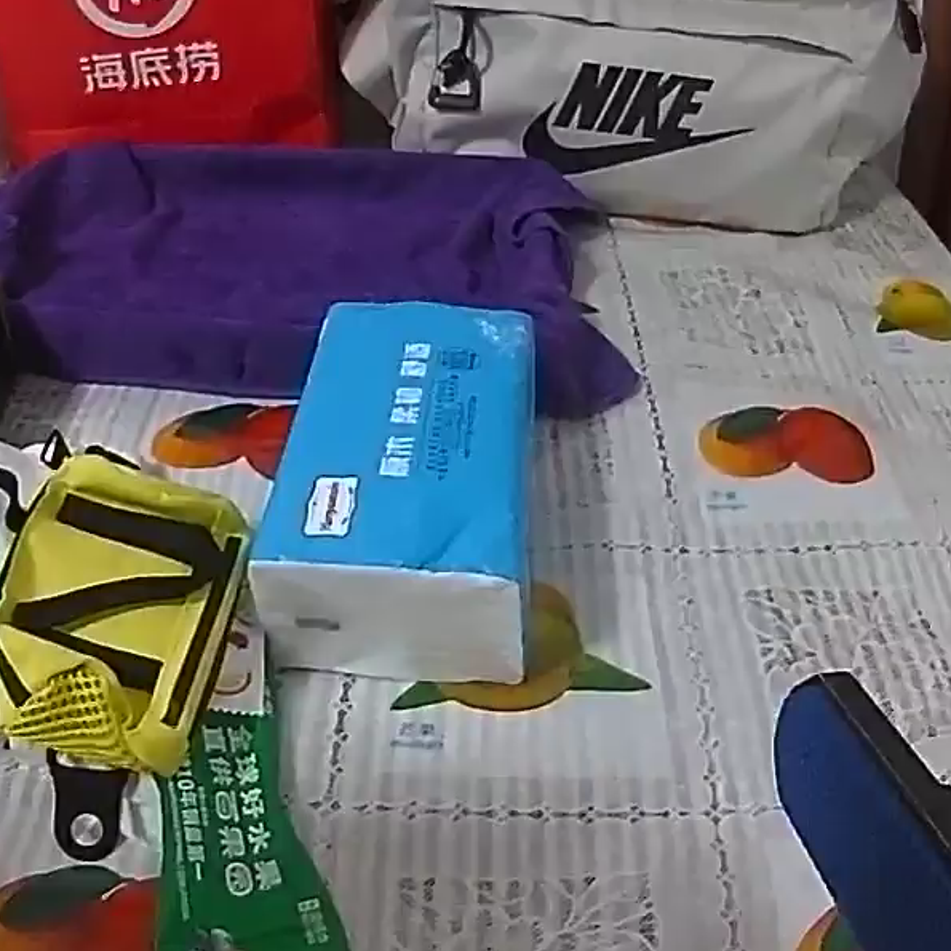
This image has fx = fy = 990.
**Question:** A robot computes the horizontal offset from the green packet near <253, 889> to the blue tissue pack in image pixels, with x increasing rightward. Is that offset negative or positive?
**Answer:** Positive.

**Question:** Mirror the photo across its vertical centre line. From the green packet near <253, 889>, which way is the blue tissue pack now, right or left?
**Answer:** Left.

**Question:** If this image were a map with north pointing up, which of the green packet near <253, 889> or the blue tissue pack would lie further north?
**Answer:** The blue tissue pack.

